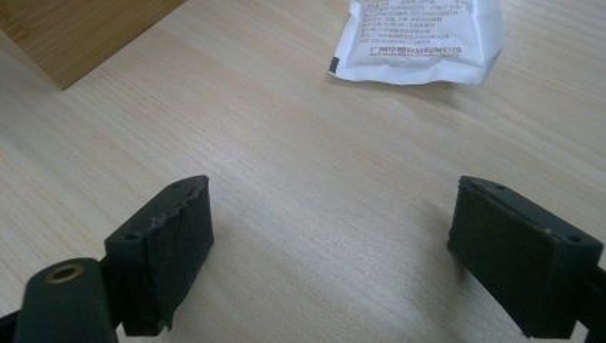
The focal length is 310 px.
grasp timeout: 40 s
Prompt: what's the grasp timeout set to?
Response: 40 s

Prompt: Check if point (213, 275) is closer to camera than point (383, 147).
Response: Yes

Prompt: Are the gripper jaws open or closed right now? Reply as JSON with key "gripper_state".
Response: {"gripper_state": "open"}

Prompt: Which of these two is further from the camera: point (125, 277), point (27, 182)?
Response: Point (27, 182)

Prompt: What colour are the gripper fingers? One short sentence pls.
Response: The gripper fingers are black.

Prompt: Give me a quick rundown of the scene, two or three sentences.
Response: A wrist camera looks down at a light wood-grain surface, with two gripper fingers coming in from the lower left and lower right. A small printed packet lies near the top edge, right of centre. Part of a browner wooden object shows in the top left corner.

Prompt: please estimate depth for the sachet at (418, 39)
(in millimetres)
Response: About 128 mm

